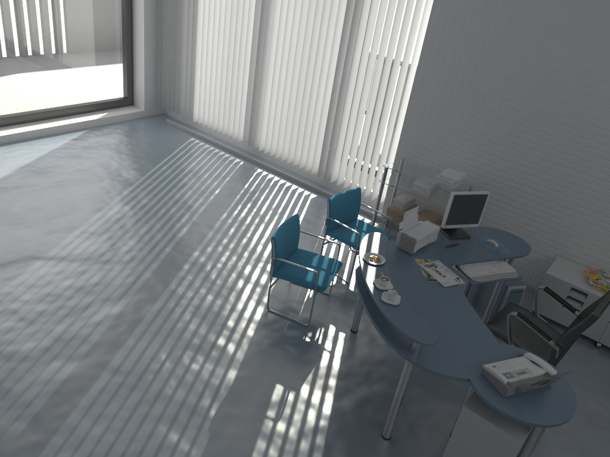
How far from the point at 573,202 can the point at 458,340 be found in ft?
7.86

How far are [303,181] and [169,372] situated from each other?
145 inches

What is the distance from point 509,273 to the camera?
13.7 ft

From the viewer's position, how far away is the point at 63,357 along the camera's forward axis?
3.70m

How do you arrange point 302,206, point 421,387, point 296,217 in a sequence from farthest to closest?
point 302,206
point 296,217
point 421,387

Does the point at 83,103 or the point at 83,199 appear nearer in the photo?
the point at 83,199

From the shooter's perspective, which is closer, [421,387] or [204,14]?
[421,387]

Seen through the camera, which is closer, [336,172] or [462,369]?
[462,369]

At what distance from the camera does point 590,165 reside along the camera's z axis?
15.4 feet

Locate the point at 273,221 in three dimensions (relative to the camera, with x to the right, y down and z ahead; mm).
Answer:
(-352, -76, 5833)

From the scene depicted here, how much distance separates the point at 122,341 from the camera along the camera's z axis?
3916 millimetres

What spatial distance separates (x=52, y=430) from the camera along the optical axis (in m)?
3.18

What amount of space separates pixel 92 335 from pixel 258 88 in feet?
13.5

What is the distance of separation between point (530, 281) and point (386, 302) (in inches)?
108

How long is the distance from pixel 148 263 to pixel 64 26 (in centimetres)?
402

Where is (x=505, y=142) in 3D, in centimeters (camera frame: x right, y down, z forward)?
(193, -83, 508)

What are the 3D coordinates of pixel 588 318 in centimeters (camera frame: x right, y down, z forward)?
(185, 59, 346)

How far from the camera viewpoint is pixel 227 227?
220 inches

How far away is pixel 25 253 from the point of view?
467 centimetres

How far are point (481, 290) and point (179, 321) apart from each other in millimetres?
2728

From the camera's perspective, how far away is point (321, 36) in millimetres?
6048

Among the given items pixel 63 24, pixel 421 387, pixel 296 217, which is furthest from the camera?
pixel 63 24

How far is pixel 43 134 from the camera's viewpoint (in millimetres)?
6934
